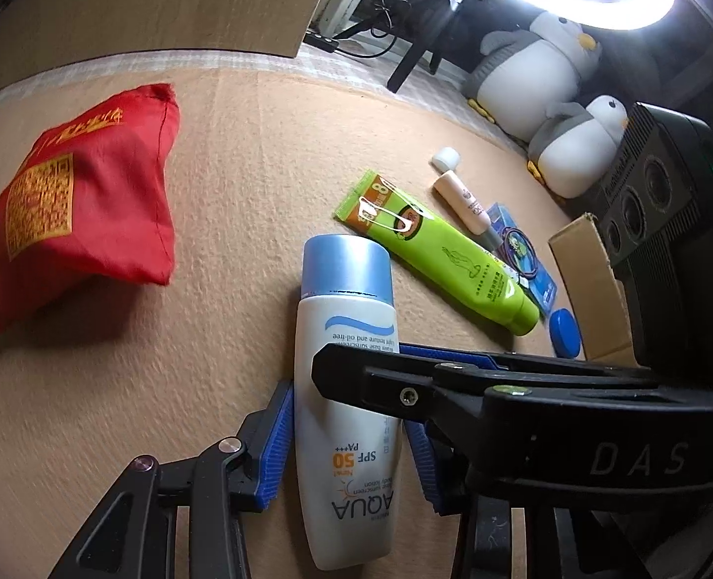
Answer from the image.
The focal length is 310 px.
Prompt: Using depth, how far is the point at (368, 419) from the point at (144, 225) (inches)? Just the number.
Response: 4.5

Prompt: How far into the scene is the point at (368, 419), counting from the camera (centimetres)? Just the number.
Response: 10.0

